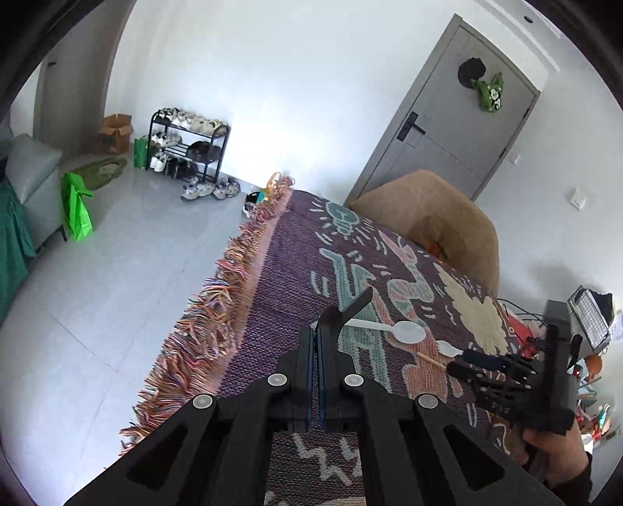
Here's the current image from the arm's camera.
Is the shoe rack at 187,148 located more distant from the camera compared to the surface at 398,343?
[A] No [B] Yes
[B] Yes
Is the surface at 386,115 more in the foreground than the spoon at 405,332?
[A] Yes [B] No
[B] No
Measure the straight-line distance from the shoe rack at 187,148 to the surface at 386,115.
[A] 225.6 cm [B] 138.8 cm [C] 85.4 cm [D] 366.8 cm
[B] 138.8 cm
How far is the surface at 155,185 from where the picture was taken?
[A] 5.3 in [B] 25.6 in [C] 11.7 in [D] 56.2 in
[D] 56.2 in
